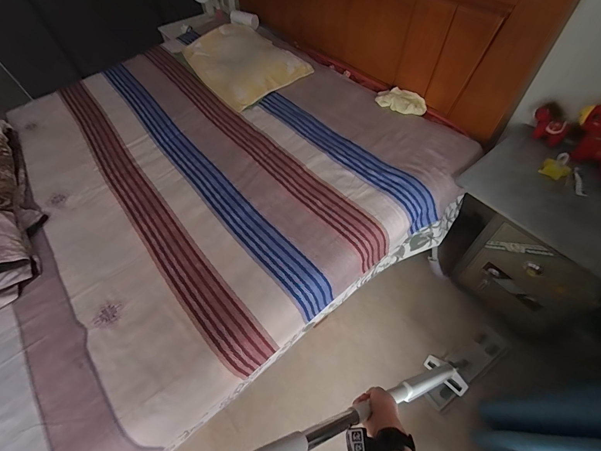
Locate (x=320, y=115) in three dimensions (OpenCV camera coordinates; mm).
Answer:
(88, -478, 1310)

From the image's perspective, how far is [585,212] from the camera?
93.2 cm

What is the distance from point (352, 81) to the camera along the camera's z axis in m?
1.401

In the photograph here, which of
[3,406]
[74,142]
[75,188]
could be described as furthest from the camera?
[74,142]

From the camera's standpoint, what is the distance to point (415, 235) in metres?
1.103

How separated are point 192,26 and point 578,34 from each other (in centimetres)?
193.2

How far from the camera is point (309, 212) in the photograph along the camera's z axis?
1010 mm

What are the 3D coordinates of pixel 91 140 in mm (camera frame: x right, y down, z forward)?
(-910, -368, 1316)

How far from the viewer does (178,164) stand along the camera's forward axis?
1.210 m

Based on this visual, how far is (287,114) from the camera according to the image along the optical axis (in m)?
1.329

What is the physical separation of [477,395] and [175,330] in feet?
3.565

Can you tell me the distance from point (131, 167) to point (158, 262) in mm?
492

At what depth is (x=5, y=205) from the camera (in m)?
1.041

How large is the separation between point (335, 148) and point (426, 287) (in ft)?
2.556

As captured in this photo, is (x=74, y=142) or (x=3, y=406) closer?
(x=3, y=406)

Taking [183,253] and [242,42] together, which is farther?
[242,42]

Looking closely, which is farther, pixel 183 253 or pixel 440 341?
pixel 440 341

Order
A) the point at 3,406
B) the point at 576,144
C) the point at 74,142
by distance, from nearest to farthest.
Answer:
1. the point at 3,406
2. the point at 576,144
3. the point at 74,142

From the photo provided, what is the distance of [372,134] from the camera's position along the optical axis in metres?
1.181

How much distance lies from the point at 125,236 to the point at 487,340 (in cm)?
144.5

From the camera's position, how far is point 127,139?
1303mm

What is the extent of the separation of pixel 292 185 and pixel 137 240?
0.555 meters

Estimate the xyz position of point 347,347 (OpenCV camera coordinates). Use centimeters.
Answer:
(20.9, 53.9, 133.2)
